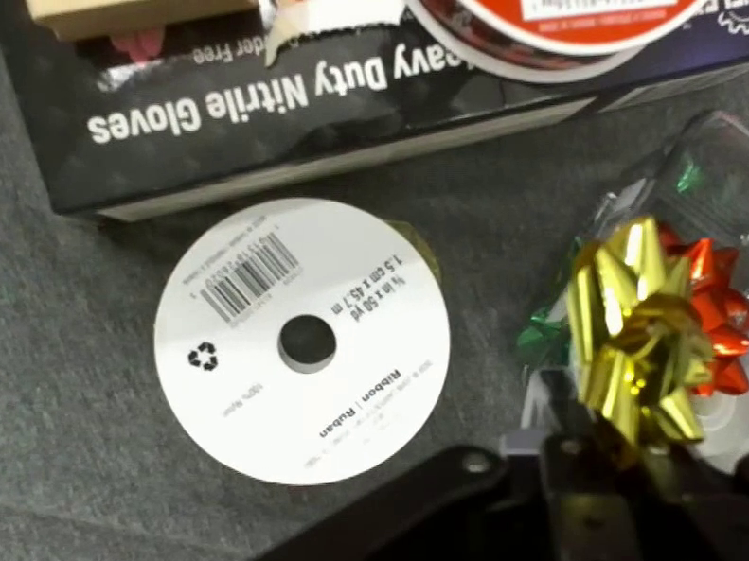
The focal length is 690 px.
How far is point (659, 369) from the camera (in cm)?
13.2
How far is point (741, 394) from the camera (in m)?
0.245
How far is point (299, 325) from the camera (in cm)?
24.6
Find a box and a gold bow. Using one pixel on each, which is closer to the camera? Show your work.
Box: at (174, 126), depth ≈ 19.0 cm
Gold bow: at (641, 343), depth ≈ 13.4 cm
Comparison: 13.4 < 19.0
Answer: gold bow
